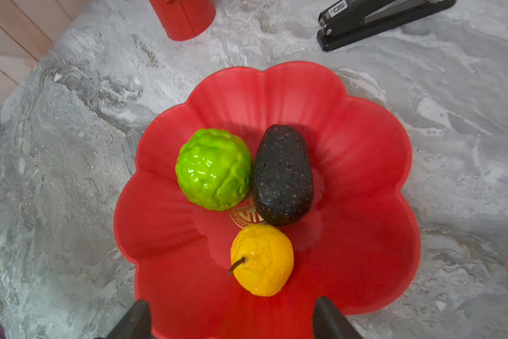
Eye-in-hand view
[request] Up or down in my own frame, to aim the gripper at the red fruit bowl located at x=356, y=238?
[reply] To aim directly at the red fruit bowl located at x=356, y=238, the end effector must shift, in its own frame, down.
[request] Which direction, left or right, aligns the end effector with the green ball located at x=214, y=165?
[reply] The side of the gripper that the green ball located at x=214, y=165 is on is the left.
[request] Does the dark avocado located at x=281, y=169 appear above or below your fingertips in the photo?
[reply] In the photo, the dark avocado located at x=281, y=169 is above the fingertips.
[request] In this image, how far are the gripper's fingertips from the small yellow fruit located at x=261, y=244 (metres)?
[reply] The small yellow fruit located at x=261, y=244 is located 0.093 metres from the end effector's fingertips.
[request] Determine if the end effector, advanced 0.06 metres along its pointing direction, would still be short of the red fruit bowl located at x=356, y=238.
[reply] yes
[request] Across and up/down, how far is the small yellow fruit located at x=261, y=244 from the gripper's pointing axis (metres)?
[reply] To center the small yellow fruit located at x=261, y=244 on the tool axis, the gripper moves 0.025 metres to the right and 0.042 metres down.
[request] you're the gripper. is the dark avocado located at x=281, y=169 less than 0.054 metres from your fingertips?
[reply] no
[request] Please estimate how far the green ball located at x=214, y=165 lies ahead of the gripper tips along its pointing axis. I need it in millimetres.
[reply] The axial distance from the jaws to the green ball located at x=214, y=165 is 127 millimetres.
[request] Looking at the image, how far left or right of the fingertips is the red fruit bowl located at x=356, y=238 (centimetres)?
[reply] Centering the tool tip on the red fruit bowl located at x=356, y=238 calls for a sideways translation of 10.1 centimetres to the right.
